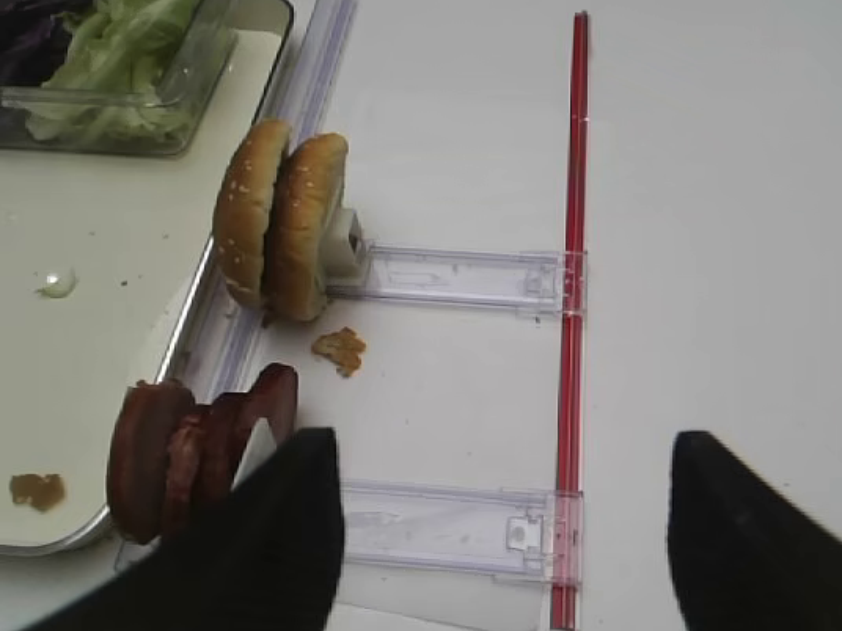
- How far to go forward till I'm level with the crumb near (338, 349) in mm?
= 194
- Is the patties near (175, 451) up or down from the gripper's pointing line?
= down
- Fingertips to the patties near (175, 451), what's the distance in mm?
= 168
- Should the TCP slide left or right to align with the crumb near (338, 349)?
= left
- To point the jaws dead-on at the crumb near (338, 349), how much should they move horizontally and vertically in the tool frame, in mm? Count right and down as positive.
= -70, 74
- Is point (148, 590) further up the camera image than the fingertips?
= no
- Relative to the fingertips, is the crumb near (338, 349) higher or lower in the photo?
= higher
